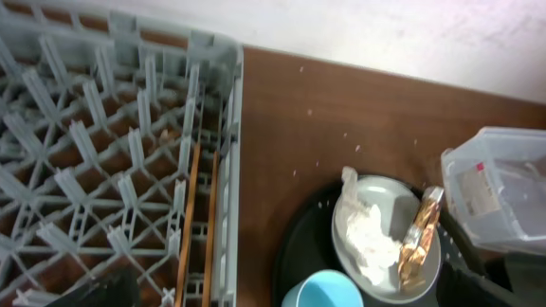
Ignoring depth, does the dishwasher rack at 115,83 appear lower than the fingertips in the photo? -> No
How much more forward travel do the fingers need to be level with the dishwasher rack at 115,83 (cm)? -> 36.1 cm
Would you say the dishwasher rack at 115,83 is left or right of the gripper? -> Left
